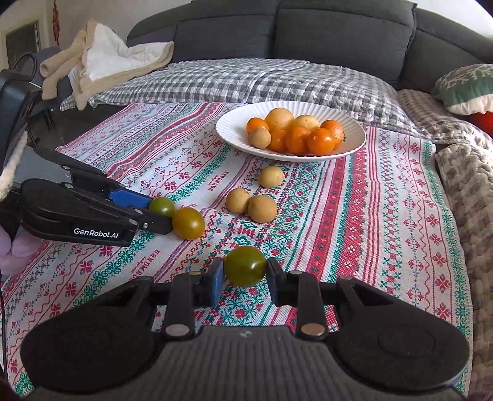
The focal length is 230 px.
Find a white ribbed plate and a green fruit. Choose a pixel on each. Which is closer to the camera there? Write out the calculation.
White ribbed plate: pixel (230, 127), depth: about 31.7 cm
Green fruit: pixel (245, 265), depth: about 13.1 cm
Comparison: 13.1 < 31.7
Answer: green fruit
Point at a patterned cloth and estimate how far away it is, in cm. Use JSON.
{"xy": [370, 215], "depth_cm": 21.4}
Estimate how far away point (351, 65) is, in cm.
67.4
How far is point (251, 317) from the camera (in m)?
0.144
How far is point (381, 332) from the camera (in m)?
0.049
